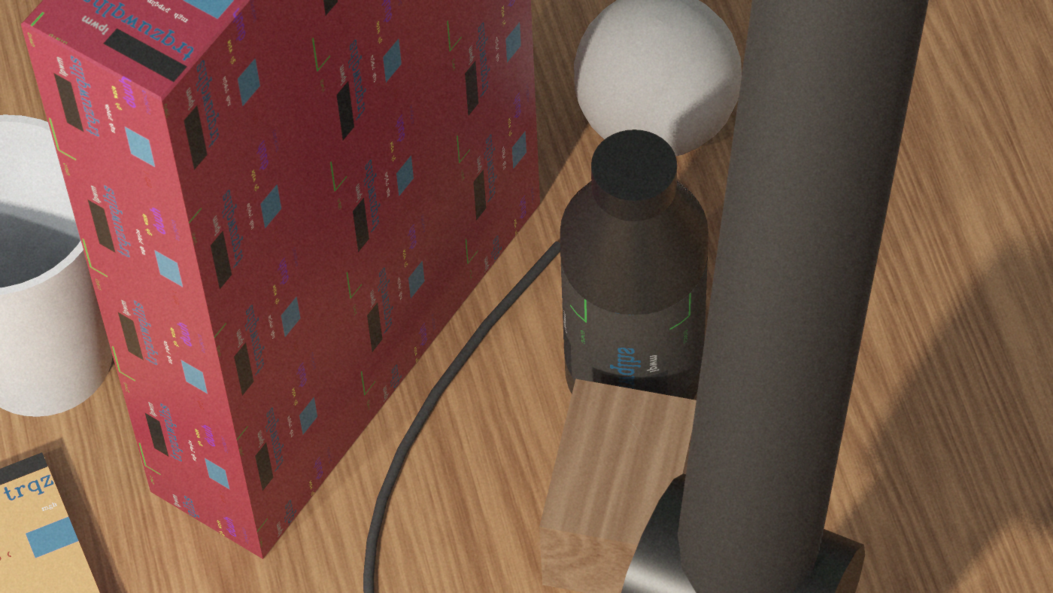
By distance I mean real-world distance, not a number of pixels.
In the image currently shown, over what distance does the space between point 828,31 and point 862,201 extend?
0.067m

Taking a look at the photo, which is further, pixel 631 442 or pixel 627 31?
pixel 627 31

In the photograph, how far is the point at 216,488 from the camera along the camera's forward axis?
1140 millimetres

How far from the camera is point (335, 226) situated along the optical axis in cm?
107.7

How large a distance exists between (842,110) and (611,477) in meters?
0.350

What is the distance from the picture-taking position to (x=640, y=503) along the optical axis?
3.691 feet

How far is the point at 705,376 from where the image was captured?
0.914m

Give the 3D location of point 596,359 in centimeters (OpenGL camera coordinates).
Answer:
(2.6, -2.3, -115.8)

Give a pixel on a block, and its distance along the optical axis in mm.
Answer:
(609, 482), 1130 mm

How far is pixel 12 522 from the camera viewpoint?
1.168m

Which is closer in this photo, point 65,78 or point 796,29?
point 796,29

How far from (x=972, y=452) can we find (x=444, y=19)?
0.900 feet

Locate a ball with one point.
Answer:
(658,71)

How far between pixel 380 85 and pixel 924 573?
0.929 ft

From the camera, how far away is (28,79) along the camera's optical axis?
129.0 centimetres

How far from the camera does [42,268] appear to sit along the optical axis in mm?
1215

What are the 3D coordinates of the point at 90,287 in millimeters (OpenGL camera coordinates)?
(-159, 3, -1144)

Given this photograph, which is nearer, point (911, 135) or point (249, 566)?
point (249, 566)

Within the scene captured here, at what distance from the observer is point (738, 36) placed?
1.291 meters
